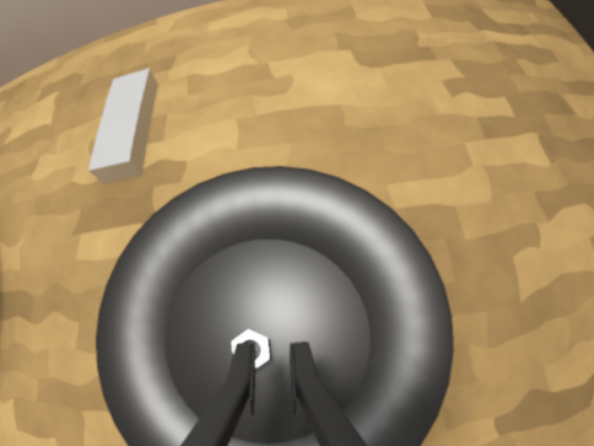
Between the block located at 124,128 and the nut located at 263,342, how far is it?
roughly 18.7 centimeters
What is the distance between the camera and the block located at 124,128?
roughly 23.2 centimeters
depth from camera for the nut located at 263,342
roughly 17.3 centimeters
For this image, is the plate located at 284,290 less than 10 centimeters away from the camera?
no
What's the distance between pixel 242,188 and the plate located at 284,290?
roughly 6.8 centimeters
Tell me the distance from the viewpoint to pixel 242,188.
roughly 21.1 centimeters
Report the depth value at pixel 397,114.
roughly 23.9 centimeters
Looking at this photo, what's the depth of pixel 156,46?
roughly 30.3 centimeters
